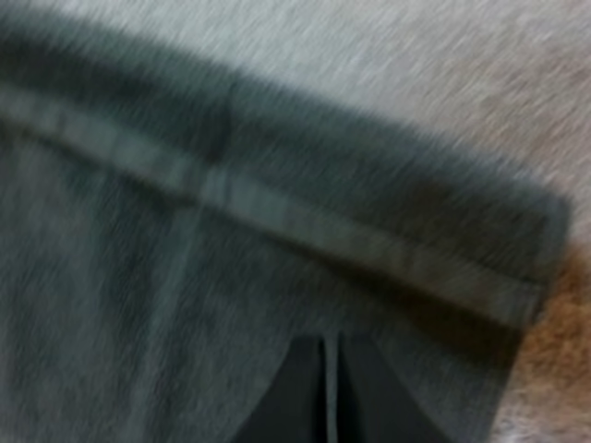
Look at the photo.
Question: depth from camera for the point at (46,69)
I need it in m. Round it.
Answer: 0.27 m

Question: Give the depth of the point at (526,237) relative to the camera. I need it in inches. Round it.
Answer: 9 in

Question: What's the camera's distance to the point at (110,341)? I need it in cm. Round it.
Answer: 27 cm

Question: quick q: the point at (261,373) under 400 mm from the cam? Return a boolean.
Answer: true

